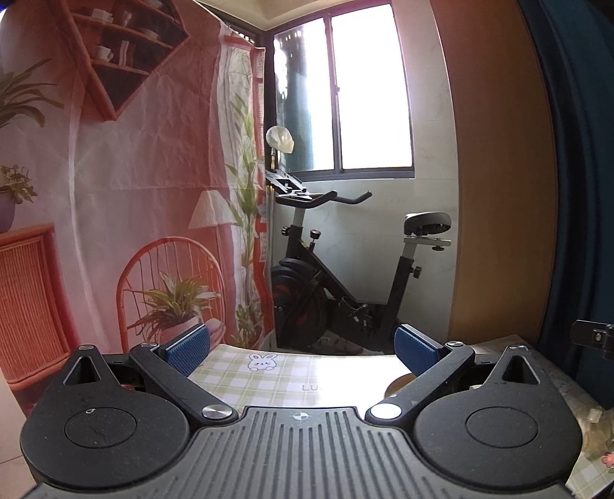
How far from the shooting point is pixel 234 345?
106.5cm

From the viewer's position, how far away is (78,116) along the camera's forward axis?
41.6 centimetres

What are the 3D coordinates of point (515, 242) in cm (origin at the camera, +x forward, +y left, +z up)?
(60.2, -56.6, 4.7)

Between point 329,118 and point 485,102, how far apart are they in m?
1.241

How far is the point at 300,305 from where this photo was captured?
1.457 meters

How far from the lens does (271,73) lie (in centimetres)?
183.4

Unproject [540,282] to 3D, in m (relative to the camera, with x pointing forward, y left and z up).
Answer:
(0.571, -0.644, -0.062)

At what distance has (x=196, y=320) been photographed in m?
0.845

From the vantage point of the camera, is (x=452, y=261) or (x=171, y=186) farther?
(x=452, y=261)

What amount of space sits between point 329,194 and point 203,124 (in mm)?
531

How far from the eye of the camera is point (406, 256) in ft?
3.682

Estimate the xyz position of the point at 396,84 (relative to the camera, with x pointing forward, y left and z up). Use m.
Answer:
(1.387, -0.563, 1.025)

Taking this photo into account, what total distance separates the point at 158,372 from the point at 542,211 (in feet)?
2.718

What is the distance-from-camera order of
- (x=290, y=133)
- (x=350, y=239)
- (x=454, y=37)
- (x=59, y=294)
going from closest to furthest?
(x=59, y=294) < (x=454, y=37) < (x=350, y=239) < (x=290, y=133)

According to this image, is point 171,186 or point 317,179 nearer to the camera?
point 171,186

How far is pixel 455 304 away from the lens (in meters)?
0.738

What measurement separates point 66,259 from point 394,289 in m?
1.143

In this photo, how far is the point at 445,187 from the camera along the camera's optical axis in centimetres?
123.0

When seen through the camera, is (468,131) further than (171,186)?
No

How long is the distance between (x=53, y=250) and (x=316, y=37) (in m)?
2.139

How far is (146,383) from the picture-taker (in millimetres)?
75

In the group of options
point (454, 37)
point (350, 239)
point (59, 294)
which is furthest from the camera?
point (350, 239)

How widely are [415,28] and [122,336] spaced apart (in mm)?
1947
